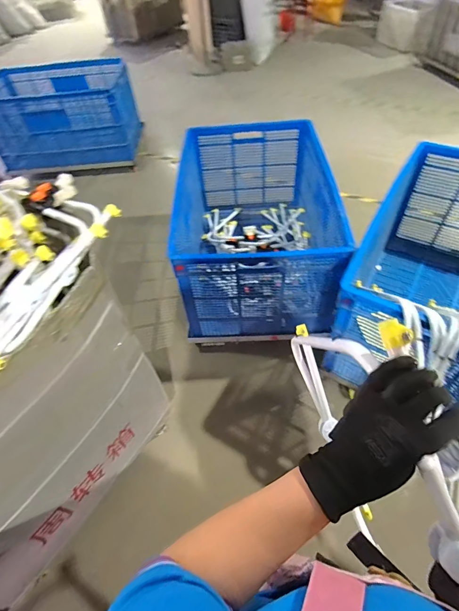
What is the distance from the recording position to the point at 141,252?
2.274 m

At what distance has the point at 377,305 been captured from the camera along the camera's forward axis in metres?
1.095

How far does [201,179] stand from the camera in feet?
7.252

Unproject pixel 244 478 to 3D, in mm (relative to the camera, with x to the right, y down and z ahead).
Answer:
(63, 711, 1416)

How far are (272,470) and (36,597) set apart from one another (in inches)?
35.96

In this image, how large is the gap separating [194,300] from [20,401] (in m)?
0.879

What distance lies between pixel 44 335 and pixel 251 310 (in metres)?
1.063

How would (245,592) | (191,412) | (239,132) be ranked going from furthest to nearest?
(239,132) > (191,412) > (245,592)

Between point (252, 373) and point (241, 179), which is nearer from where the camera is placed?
point (252, 373)

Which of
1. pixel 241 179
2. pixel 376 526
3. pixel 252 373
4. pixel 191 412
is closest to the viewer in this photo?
pixel 376 526

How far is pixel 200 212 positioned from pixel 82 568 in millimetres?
1949

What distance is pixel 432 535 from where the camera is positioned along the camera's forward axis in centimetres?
35.4

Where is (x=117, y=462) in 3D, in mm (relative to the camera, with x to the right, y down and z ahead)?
(-378, 526, 1159)

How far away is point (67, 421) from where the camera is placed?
93.5cm

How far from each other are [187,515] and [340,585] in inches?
53.84

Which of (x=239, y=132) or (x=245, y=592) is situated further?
(x=239, y=132)

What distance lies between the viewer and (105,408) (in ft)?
3.329

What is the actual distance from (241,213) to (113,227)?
88.8 centimetres

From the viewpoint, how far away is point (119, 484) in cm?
138.7

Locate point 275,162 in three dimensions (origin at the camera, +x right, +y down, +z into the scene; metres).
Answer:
(0.294, -0.918, 2.205)

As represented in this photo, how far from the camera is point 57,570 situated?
1232 millimetres

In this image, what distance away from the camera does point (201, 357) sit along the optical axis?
1.766 m

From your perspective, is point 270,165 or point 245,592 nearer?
point 245,592
